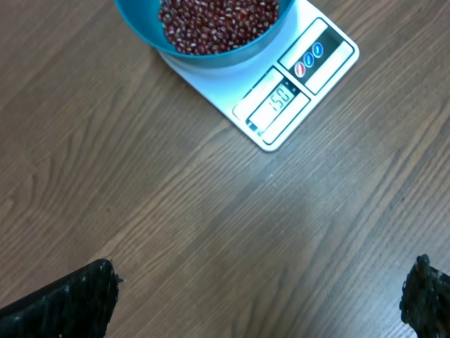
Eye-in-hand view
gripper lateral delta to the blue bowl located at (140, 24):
11 cm to the left
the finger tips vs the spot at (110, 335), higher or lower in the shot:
higher
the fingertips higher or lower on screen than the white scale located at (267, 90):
lower
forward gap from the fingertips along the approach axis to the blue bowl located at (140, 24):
23 cm
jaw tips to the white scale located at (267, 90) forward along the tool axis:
26 cm
